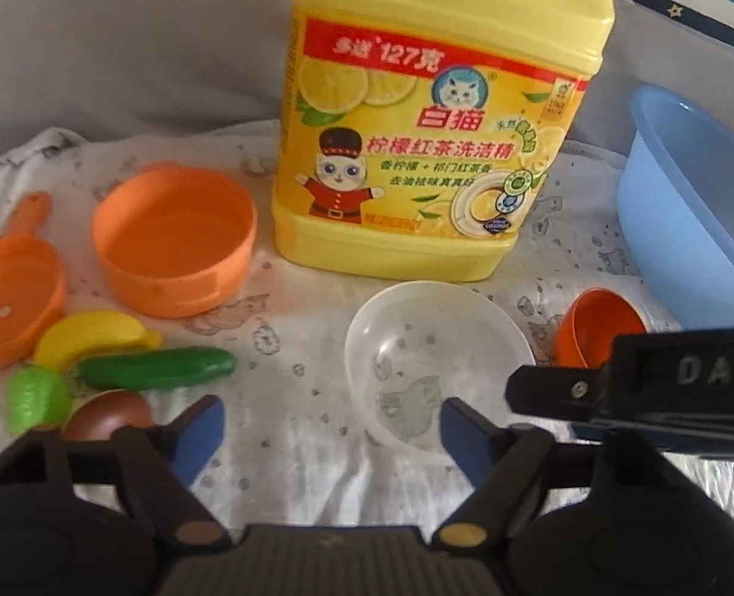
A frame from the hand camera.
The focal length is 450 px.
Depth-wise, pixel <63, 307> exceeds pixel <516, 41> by 0.038m.
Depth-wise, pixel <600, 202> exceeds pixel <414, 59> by 0.181m.
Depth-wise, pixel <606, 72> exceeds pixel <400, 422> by 0.124m.
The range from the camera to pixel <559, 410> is 0.117m.
